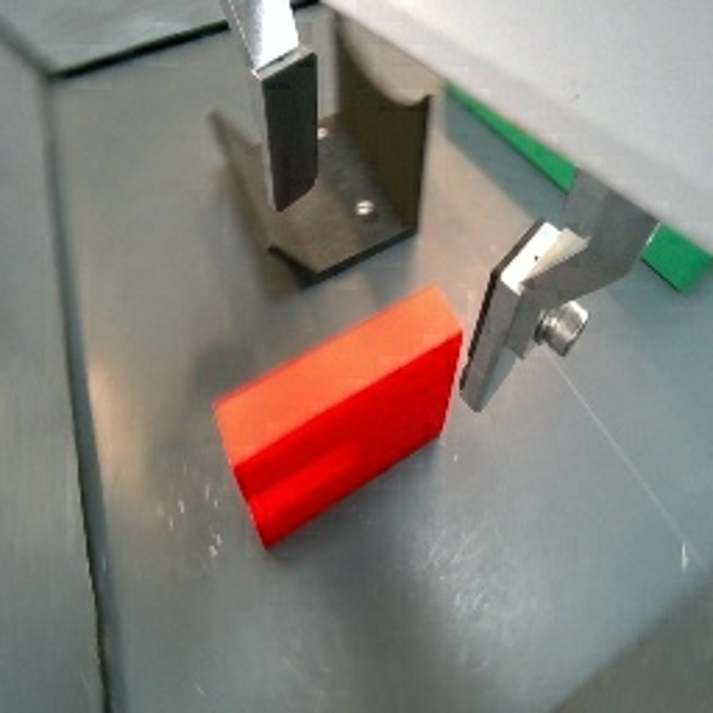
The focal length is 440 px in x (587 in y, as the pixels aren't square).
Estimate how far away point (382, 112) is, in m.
0.28
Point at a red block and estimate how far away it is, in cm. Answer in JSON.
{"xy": [299, 438], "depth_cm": 16.5}
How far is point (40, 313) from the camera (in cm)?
24.8
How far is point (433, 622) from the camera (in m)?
0.19
